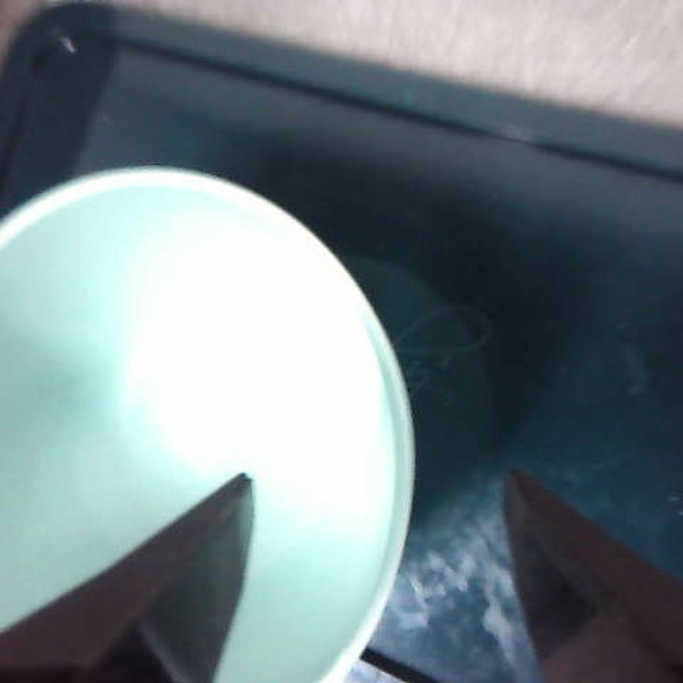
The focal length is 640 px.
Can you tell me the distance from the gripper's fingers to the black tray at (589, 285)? approx 3 inches
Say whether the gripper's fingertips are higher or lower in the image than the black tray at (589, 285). lower
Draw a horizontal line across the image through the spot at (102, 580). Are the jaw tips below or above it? above
